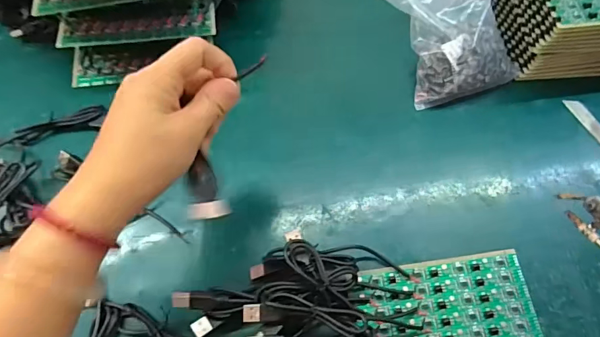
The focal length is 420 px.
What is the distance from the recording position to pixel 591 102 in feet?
1.390

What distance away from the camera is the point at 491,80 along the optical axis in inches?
16.54

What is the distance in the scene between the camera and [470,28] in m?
0.417

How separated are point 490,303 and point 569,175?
15.7 cm

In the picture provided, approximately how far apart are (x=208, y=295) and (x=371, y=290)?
13.0 centimetres

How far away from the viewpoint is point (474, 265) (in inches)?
13.86

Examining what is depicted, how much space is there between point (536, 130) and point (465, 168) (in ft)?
0.306

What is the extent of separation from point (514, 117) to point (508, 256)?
0.508ft

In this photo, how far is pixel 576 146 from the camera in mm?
396

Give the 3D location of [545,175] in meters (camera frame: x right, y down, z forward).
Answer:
(0.244, 0.007, 0.385)

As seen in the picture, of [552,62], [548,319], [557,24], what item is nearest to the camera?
[548,319]

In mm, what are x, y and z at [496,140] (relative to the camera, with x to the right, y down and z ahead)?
(205, -29, 411)

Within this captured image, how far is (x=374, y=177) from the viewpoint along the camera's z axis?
402 mm

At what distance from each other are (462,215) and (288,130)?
19.4cm

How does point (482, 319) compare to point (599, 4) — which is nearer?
point (482, 319)

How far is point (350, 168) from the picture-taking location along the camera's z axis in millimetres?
408

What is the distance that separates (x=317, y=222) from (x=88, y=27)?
0.290 metres

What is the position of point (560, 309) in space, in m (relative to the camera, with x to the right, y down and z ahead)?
(0.222, 0.121, 0.330)

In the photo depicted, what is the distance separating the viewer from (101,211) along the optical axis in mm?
258

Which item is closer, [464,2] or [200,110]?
[200,110]

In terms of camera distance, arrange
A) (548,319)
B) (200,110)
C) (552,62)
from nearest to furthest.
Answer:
(200,110), (548,319), (552,62)

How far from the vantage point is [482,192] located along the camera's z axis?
38.3cm

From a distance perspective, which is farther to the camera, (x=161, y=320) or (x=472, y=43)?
(x=472, y=43)
